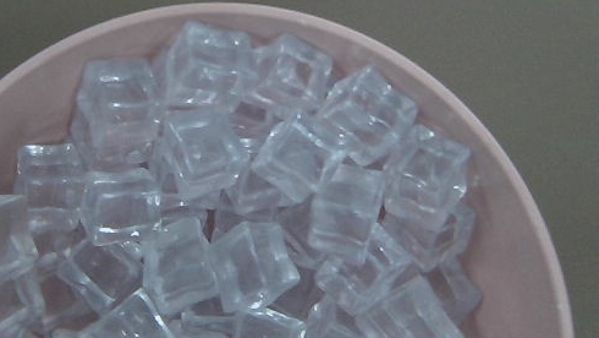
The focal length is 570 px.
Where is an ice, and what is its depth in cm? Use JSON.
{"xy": [254, 270], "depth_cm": 19.7}
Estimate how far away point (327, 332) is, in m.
0.200
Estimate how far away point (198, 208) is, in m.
0.204
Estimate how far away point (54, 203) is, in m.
0.199
